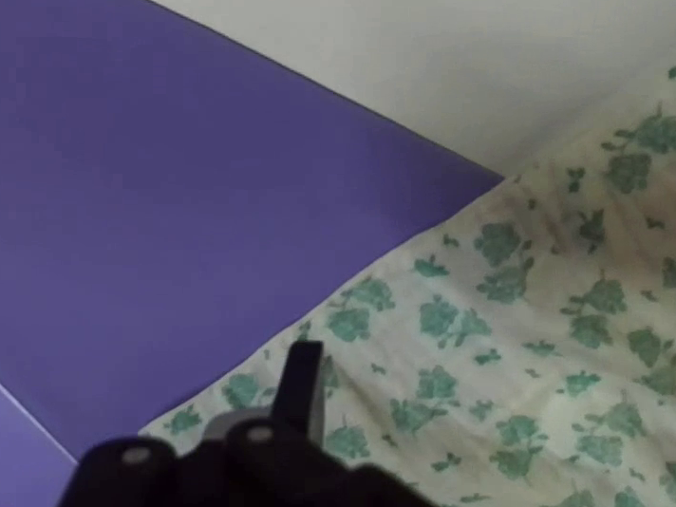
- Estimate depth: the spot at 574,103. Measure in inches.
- 8.3 inches
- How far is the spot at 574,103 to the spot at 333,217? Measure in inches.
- 3.3 inches
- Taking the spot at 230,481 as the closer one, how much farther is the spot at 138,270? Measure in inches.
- 5.3 inches
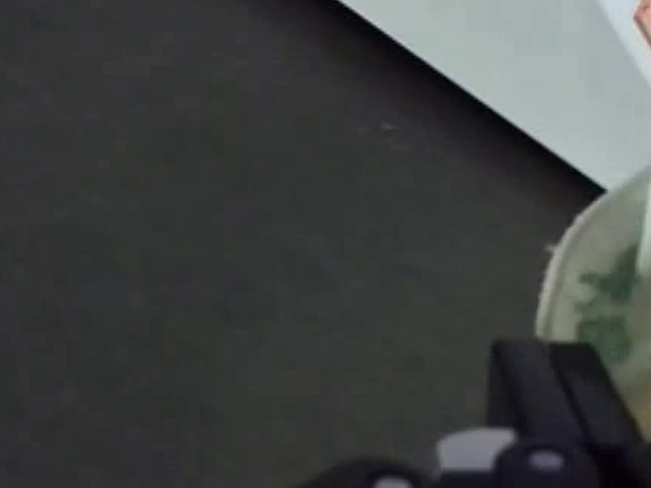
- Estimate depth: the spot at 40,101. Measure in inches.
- 25.0 inches
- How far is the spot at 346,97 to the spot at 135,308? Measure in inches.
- 8.5 inches
